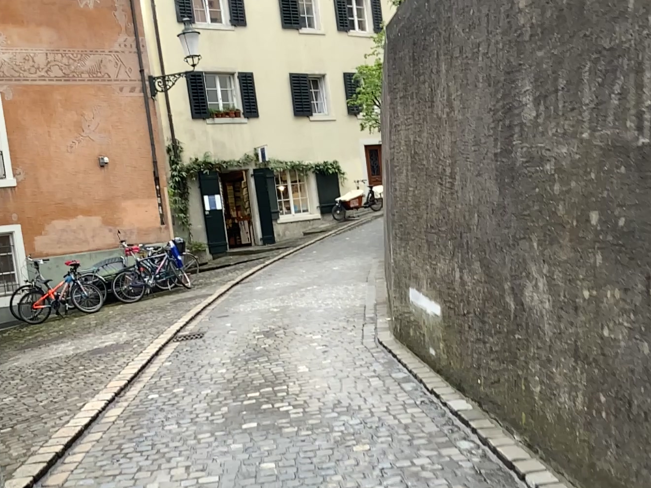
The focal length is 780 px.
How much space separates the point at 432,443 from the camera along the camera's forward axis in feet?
14.7

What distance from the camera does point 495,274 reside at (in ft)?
14.7

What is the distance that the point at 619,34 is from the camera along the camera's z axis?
3057 mm

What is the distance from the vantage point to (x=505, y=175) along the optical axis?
4.28m

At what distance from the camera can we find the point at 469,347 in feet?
16.2

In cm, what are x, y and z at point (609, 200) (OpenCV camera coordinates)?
(112, -17, 316)

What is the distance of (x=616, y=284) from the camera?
3116 mm

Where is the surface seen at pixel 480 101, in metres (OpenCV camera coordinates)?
(0.89, -0.82, 4.62)

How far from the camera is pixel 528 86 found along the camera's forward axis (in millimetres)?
3937

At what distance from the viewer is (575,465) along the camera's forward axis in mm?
3484

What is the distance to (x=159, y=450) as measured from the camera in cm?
476

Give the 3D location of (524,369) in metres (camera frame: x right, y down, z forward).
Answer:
(1.02, 0.65, 4.06)
